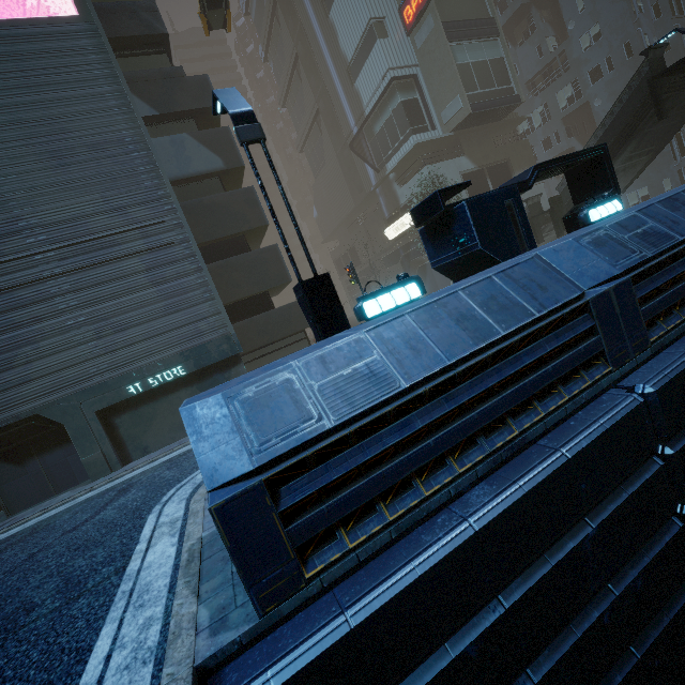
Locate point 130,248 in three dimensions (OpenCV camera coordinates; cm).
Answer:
(-762, -336, 1229)

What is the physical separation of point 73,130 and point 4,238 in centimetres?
436

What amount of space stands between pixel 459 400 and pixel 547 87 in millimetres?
46080

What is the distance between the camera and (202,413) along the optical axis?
371 centimetres

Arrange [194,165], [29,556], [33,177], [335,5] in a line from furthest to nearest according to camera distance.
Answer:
[335,5], [194,165], [33,177], [29,556]

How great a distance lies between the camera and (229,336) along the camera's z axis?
13344mm

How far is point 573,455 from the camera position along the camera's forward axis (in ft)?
13.3

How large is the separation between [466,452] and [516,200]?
6172mm

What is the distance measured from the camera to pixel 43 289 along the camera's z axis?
11.4 m

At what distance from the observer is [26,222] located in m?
11.3

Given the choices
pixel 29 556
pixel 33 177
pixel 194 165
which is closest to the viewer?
pixel 29 556

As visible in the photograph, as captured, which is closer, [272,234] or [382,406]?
[382,406]

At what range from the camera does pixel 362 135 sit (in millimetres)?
33125

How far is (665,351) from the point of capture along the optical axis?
540 centimetres

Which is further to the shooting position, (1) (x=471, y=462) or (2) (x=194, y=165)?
(2) (x=194, y=165)

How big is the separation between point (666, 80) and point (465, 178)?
1566 cm

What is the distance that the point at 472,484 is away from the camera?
4.04m

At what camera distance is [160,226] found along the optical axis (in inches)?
499

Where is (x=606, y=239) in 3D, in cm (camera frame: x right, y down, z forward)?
(447, -175, 581)

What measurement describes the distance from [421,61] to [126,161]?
25683mm

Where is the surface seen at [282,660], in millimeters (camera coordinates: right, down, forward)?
(-506, 2666, 2867)

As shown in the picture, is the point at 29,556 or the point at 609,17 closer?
the point at 29,556

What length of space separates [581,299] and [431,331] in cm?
249
